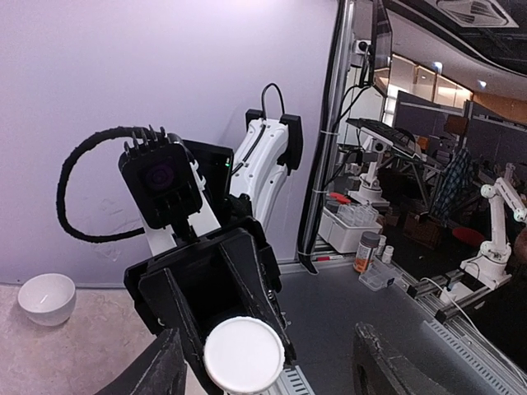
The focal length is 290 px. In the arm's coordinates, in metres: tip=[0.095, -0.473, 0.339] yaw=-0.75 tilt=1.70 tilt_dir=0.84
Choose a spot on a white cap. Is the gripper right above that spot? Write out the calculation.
White cap: pixel (244, 358)
Going straight down, the gripper lands at: (268, 341)
Error right in the picture ≈ -0.009 m
Error up in the picture ≈ -0.007 m
Picture right, in the arm's axes = (cos(yaw), sin(yaw)) = (cos(-0.75), sin(-0.75)) = (0.732, -0.682)
Picture up, in the arm's axes = (-sin(yaw), cos(yaw)) = (0.682, 0.732)
Move = error right * picture right + error up * picture up = -0.009 * (0.732, -0.682) + (-0.007) * (0.682, 0.732) = (-0.011, 0.001) m
Goal = tip + move = (0.095, -0.473) + (-0.011, 0.001) = (0.084, -0.472) m
Distance to move = sqrt((-0.011)^2 + 0.001^2) = 0.011 m
Lined up (within 0.02 m)? 0.011 < 0.02, so yes
